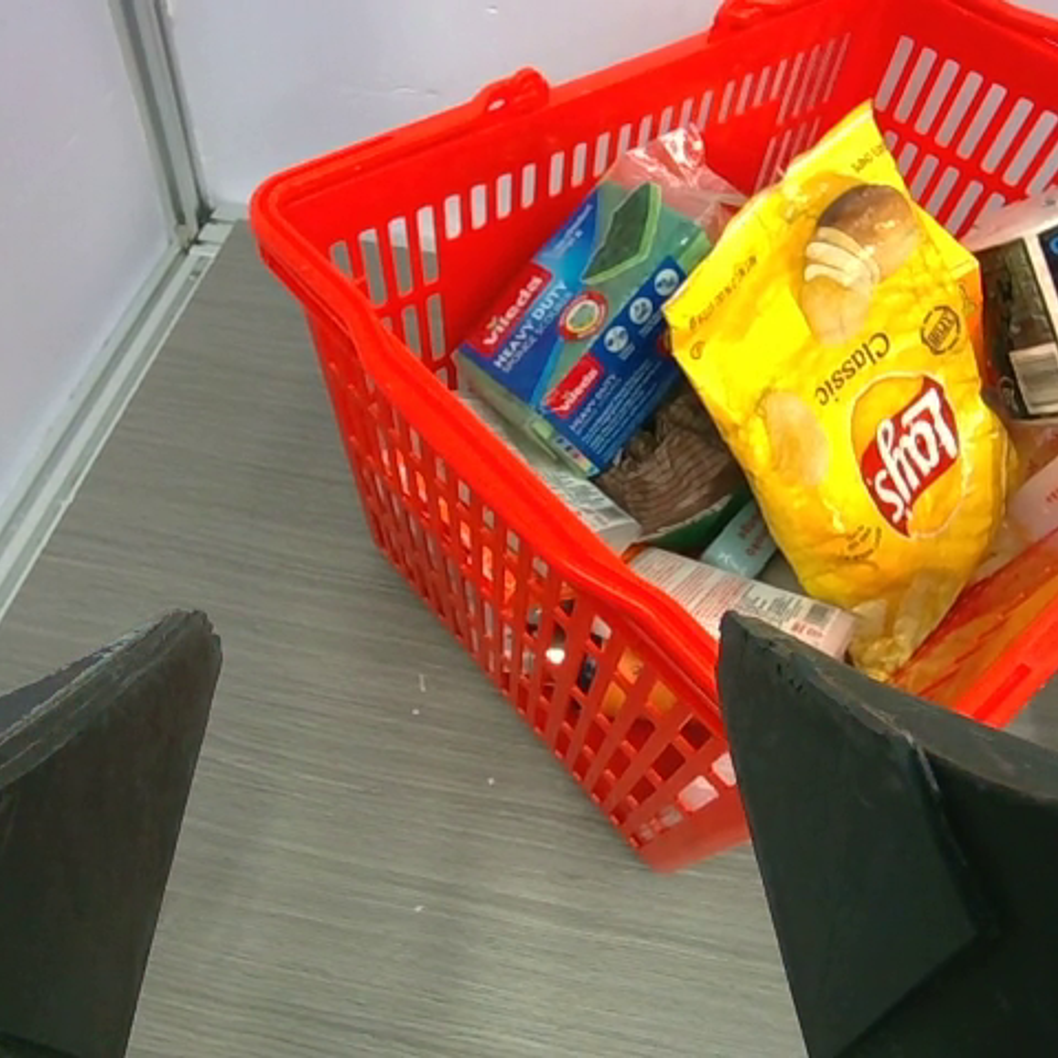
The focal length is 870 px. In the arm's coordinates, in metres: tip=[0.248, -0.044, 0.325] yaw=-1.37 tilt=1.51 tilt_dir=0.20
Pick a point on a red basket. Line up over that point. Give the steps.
Red basket: at (395, 232)
Where the gripper would land: (426, 969)
Offset right in the picture ≈ -0.027 m
Offset up in the picture ≈ 0.268 m
Picture right, in the arm's axes = (cos(yaw), sin(yaw)) = (cos(-1.37), sin(-1.37)) = (0.199, -0.980)
Picture up, in the arm's axes = (-sin(yaw), cos(yaw)) = (0.980, 0.199)
Move = offset right · picture right + offset up · picture up = -0.027 · (0.199, -0.980) + 0.268 · (0.980, 0.199) = (0.257, 0.080) m
Goal = tip + move = (0.248, -0.044) + (0.257, 0.080) = (0.505, 0.036) m
Length of the move = √(0.257² + 0.080²) = 0.269 m
Lined up before the move (within 0.02 m)? 0.269 ≥ 0.02, so no
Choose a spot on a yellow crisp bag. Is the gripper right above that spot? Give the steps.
Yellow crisp bag: at (825, 329)
Where the gripper would land: (426, 969)
Offset right in the picture ≈ 0.176 m
Offset up in the picture ≈ 0.243 m
Picture right, in the arm's axes = (cos(yaw), sin(yaw)) = (cos(-1.37), sin(-1.37)) = (0.199, -0.980)
Picture up, in the arm's axes = (-sin(yaw), cos(yaw)) = (0.980, 0.199)
Move = offset right · picture right + offset up · picture up = 0.176 · (0.199, -0.980) + 0.243 · (0.980, 0.199) = (0.273, -0.124) m
Goal = tip + move = (0.248, -0.044) + (0.273, -0.124) = (0.521, -0.168) m
Length of the move = √(0.273² + (-0.124)²) = 0.300 m
Lined up (within 0.02 m)? 0.300 ≥ 0.02, so no
